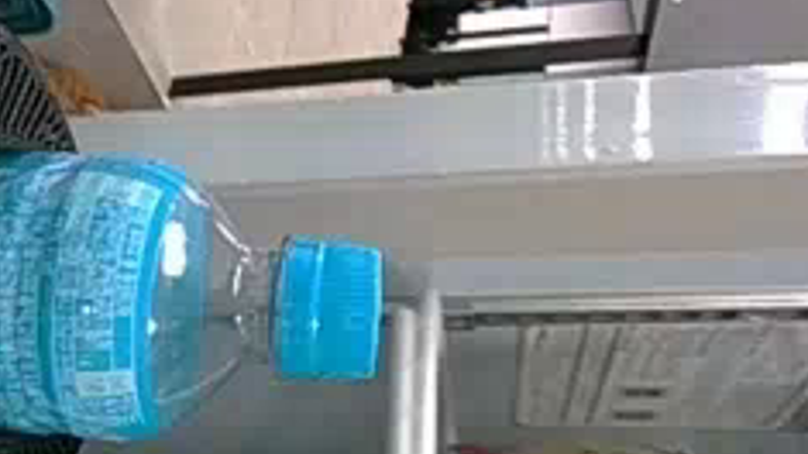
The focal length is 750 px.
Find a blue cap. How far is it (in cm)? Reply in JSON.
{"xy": [328, 314], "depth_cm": 16.6}
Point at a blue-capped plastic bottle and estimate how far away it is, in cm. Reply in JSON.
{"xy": [32, 294], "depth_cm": 14.6}
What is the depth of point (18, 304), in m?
0.146
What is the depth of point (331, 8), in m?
2.615
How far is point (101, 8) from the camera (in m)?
1.105
